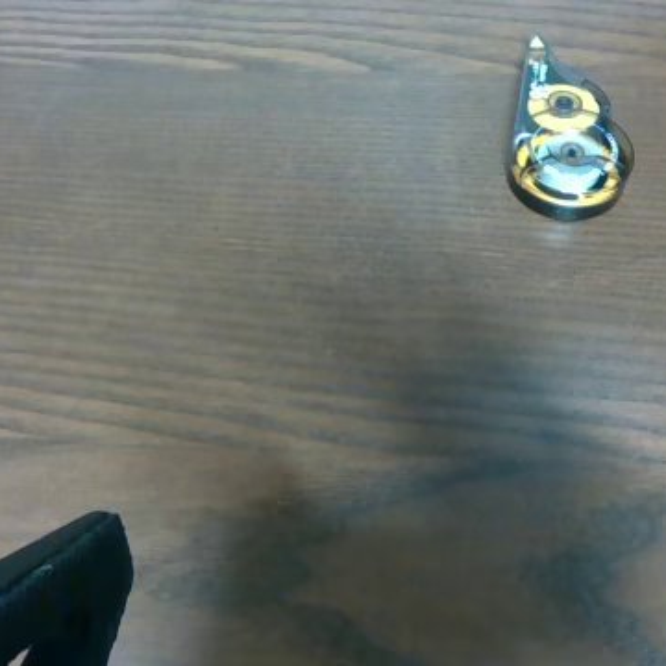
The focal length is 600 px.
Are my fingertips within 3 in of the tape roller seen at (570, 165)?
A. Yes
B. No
B
